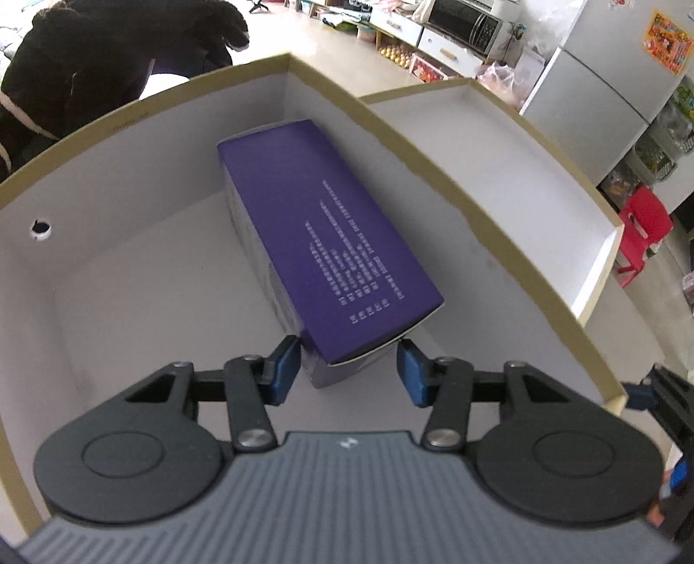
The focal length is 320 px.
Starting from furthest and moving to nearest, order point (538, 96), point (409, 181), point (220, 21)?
point (538, 96), point (220, 21), point (409, 181)

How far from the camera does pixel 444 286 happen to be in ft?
0.660

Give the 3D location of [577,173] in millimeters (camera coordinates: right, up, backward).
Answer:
(307, 128, -342)

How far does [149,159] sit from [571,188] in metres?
0.480

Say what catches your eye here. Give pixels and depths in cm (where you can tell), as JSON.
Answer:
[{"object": "purple box", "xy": [330, 243]}, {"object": "deep tan carton", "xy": [130, 130], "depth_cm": 16.9}]

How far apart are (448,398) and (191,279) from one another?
19.9cm

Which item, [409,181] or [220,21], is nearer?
[409,181]

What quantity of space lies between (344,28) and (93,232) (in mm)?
2731

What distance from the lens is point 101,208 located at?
0.630 feet

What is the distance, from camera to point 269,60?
20.0 centimetres

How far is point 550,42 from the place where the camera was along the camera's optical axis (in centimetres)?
119.1

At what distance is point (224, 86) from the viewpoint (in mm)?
194

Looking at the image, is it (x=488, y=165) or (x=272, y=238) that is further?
(x=488, y=165)

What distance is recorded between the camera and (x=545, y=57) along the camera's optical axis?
1241 mm

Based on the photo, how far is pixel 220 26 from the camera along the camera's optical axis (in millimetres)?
556

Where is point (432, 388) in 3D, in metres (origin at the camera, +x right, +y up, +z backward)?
(0.027, -0.040, -0.100)

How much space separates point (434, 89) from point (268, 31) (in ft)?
8.132

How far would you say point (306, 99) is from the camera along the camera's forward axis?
21.9cm
